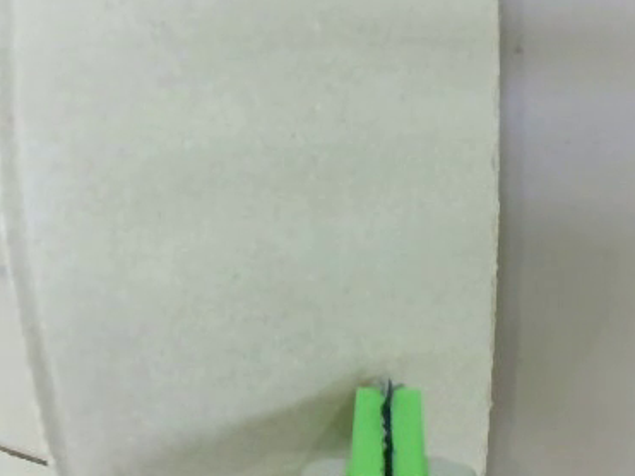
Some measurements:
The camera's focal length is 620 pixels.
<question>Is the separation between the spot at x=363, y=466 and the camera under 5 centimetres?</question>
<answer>no</answer>
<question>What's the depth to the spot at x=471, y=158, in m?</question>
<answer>It's about 0.16 metres away.</answer>
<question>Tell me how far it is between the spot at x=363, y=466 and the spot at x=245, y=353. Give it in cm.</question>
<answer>I get 4 centimetres.</answer>
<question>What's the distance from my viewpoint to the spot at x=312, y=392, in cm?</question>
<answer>It's 14 centimetres away.</answer>
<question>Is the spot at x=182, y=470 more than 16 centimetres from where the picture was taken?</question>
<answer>no</answer>
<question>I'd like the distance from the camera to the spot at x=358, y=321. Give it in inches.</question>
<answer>It's about 6 inches away.</answer>
